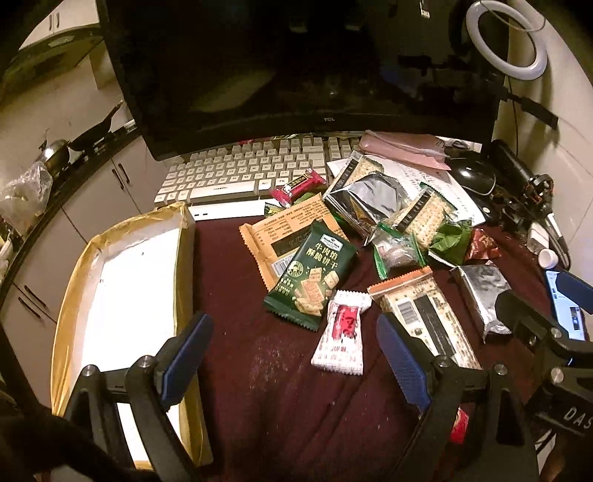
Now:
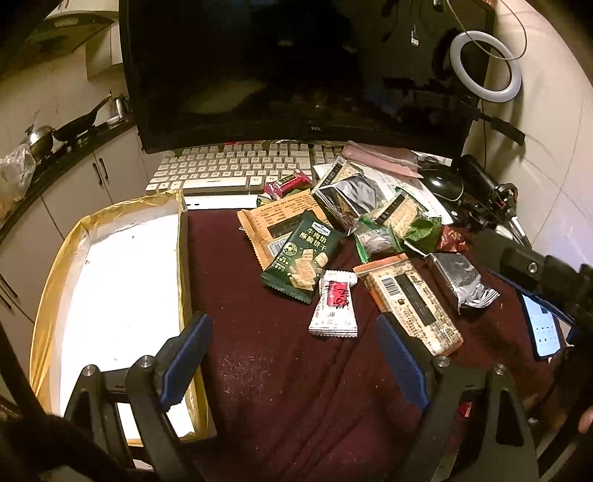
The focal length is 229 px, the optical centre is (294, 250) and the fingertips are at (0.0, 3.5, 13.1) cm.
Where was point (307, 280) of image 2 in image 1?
[314, 304]
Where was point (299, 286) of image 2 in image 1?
[306, 311]
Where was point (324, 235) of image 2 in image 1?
[335, 251]
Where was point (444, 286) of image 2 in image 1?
[471, 305]
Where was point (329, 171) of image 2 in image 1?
[343, 169]
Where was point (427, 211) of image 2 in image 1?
[456, 209]
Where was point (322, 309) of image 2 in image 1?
[327, 342]
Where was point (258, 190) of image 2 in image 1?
[267, 194]
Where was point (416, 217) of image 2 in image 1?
[443, 221]
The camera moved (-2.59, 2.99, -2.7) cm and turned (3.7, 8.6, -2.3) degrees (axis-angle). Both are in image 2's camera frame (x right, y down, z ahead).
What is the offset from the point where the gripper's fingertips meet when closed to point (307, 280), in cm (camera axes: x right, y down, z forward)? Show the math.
Match in image 1: (314, 304)
Lens distortion: small
Without the rotation = (314, 304) rotated by (-3.7, -8.6, 2.3) degrees = (277, 320)
Shift in y = 320 - 280 = 40 px
Pixels from centre = 320 - 250 = 70 px
Depth = (focal length · move down - pixels from centre · move ahead) / shift = (229 · 2.99 - 70 · (-2.7)) / 40 = (684.71 - (-189)) / 40 = 873.71 / 40 = 21.8 cm
Right of the camera = (x - centre x) · depth / focal length = (307 - 294) · 21.8 / 229 = 1.2 cm
Down from the camera = (y - centre y) · depth / focal length = (280 - 250) · 21.8 / 229 = 2.9 cm
From the fingertips = (right, down, depth) - fingertips = (1.2, 2.9, 21.8) - (0.0, 3.5, 13.1) = (1.2, -0.6, 8.7) cm
Between the fingers? no
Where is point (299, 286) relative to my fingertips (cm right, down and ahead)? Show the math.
Match in image 1: (306, 311)
Lens distortion: small
Without the rotation = (306, 311) rotated by (-3.7, -8.6, 2.3) degrees = (269, 327)
Shift in y = 327 - 286 = 41 px
Pixels from centre = 327 - 250 = 77 px
Depth = (focal length · move down - pixels from centre · move ahead) / shift = (229 · 2.99 - 77 · (-2.7)) / 41 = (684.71 - (-207.9)) / 41 = 892.61 / 41 = 21.8 cm
Right of the camera = (x - centre x) · depth / focal length = (299 - 294) · 21.8 / 229 = 0.5 cm
Down from the camera = (y - centre y) · depth / focal length = (286 - 250) · 21.8 / 229 = 3.4 cm
From the fingertips = (right, down, depth) - fingertips = (0.5, 3.4, 21.8) - (0.0, 3.5, 13.1) = (0.5, -0.1, 8.7) cm
Between the fingers? no
